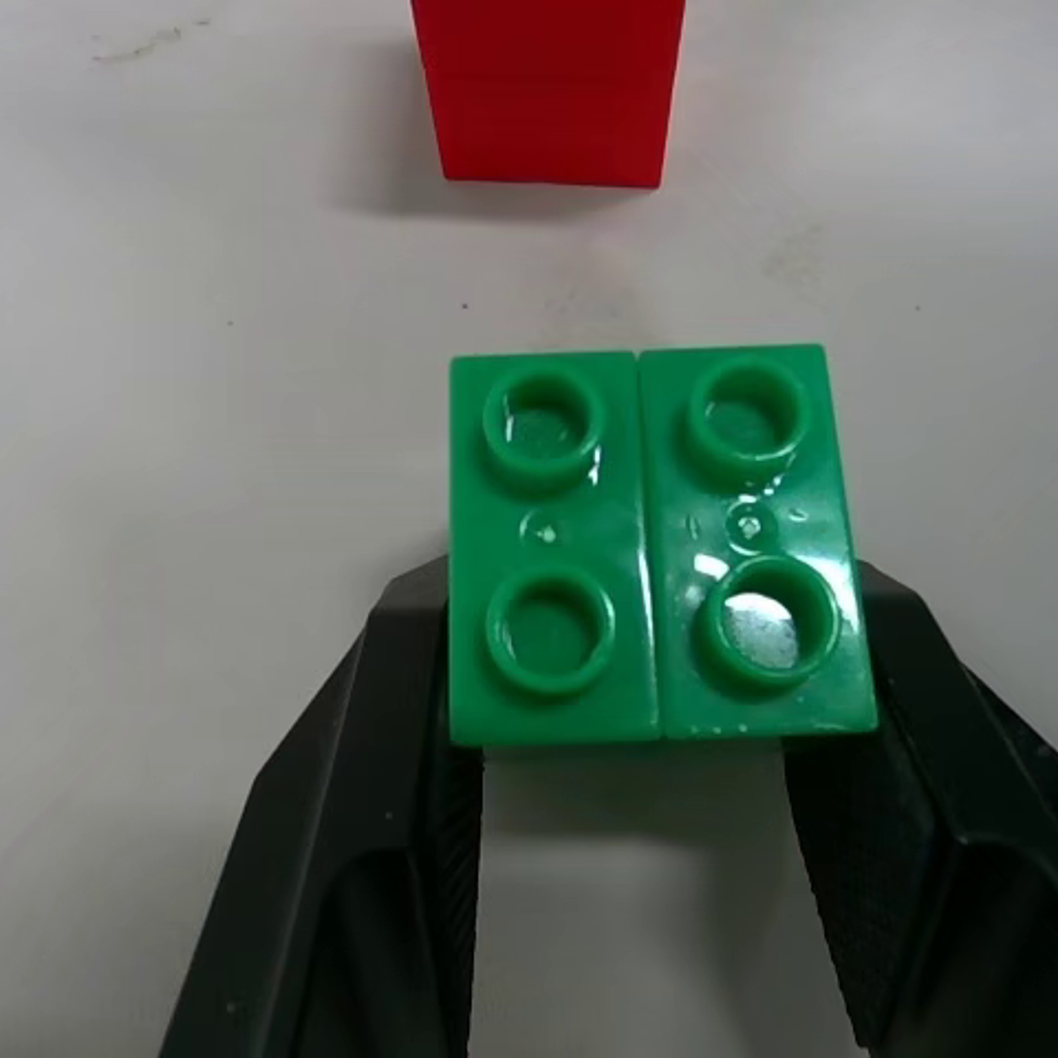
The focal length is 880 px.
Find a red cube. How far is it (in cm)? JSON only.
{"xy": [549, 91], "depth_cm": 10.4}
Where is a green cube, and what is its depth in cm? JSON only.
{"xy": [655, 545], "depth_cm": 7.4}
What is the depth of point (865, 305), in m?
0.114
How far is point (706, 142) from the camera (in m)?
0.123
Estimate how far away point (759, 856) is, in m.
0.088
